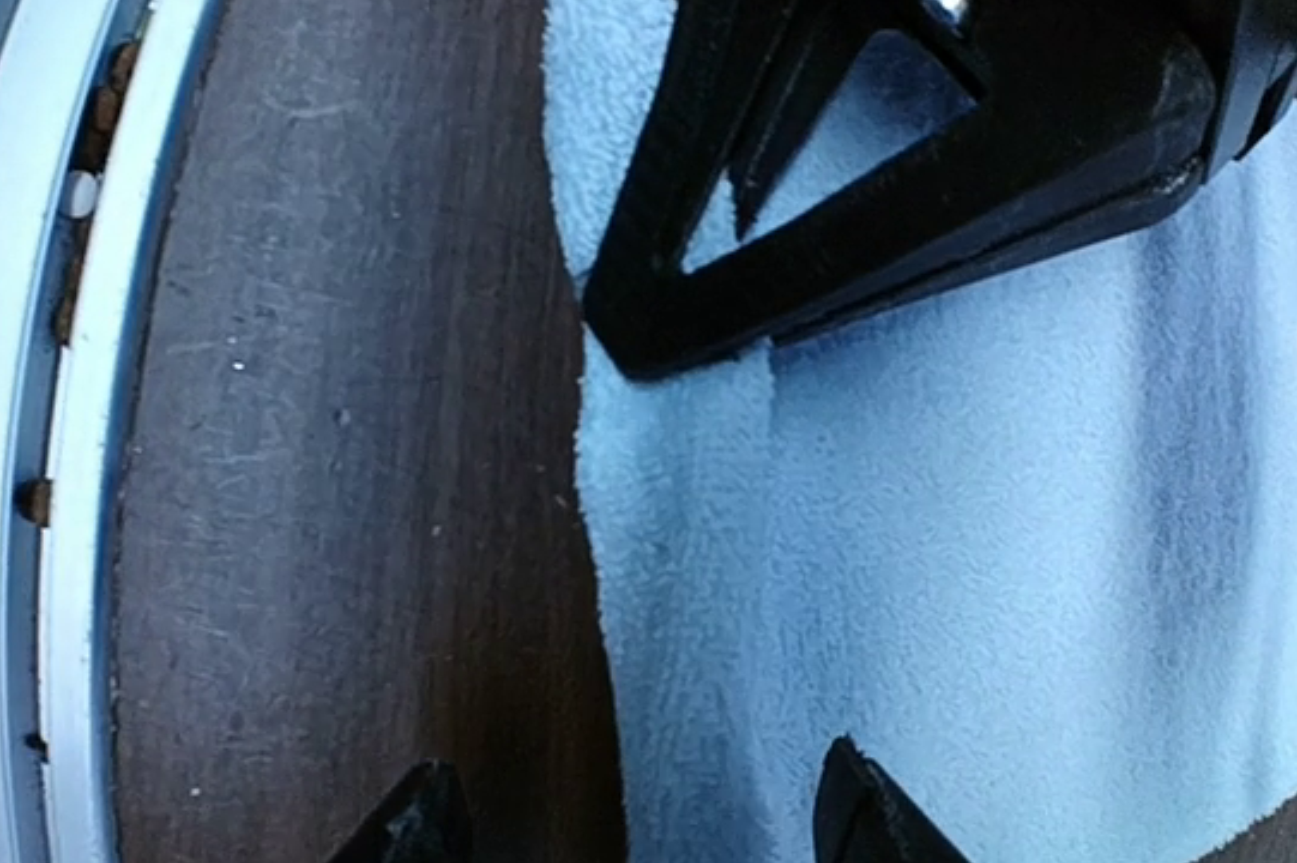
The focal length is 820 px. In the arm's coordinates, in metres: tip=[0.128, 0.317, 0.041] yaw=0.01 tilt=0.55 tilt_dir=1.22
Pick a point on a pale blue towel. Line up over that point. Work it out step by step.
Pale blue towel: at (1005, 521)
Spot straight below the gripper: (623, 764)
Gap right in the image ≈ 0.068 m
Gap up in the image ≈ 0.031 m
Image right, in the arm's axes = (cos(yaw), sin(yaw)) = (cos(0.01), sin(0.01)) = (1.000, 0.010)
Image up, in the arm's axes = (-sin(yaw), cos(yaw)) = (-0.010, 1.000)
Move = gap right · image right + gap up · image up = 0.068 · (1.000, 0.010) + 0.031 · (-0.010, 1.000) = (0.068, 0.032) m
Goal = tip + move = (0.128, 0.317) + (0.068, 0.032) = (0.196, 0.349) m
Distance to move = √(0.068² + 0.032²) = 0.075 m
Lined up before moving (within 0.02 m)? 0.075 ≥ 0.02, so no
